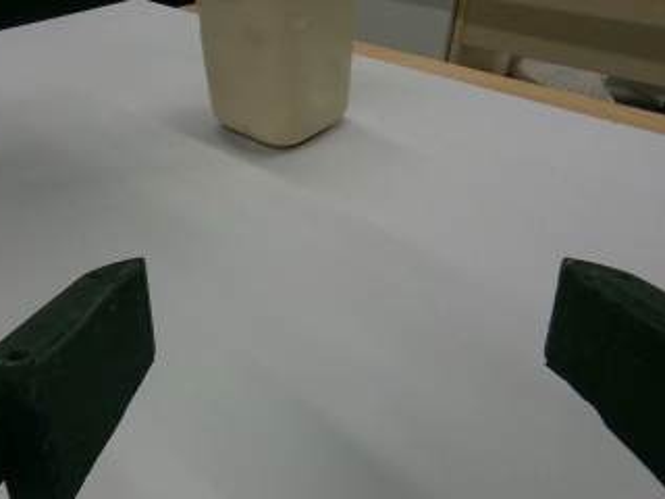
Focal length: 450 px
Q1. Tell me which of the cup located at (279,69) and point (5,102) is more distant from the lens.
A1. I'd go with point (5,102).

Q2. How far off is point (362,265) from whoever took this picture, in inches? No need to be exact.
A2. About 9 inches from the camera.

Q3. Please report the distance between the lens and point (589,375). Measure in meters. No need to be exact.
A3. Its depth is about 0.09 meters.

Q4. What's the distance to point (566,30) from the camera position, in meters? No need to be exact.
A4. The camera is 1.26 meters from point (566,30).

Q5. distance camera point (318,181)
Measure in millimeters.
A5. Depth: 278 millimeters.

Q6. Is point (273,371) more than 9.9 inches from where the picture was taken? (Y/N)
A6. N

